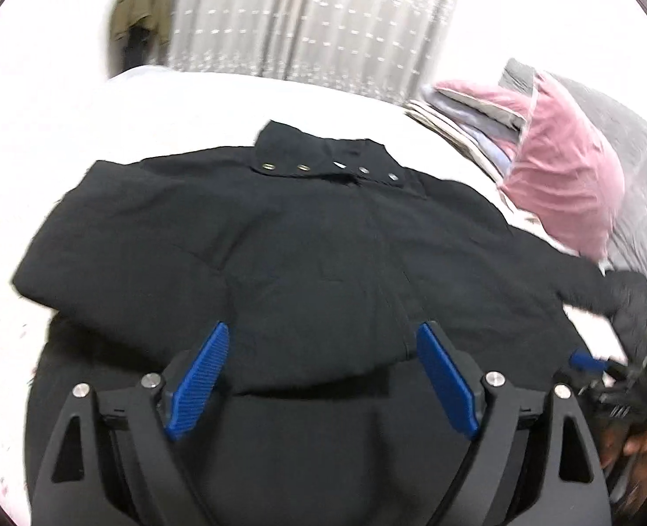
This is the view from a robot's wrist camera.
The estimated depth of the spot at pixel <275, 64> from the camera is 1.669m.
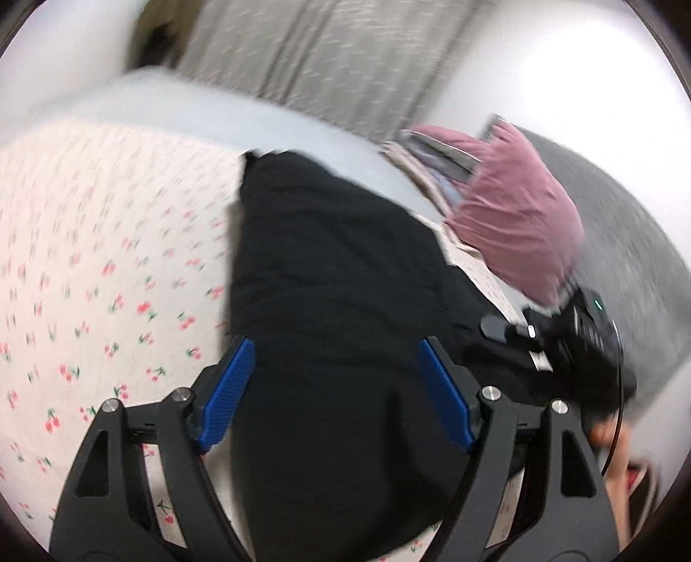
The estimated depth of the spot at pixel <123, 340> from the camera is 0.133m.
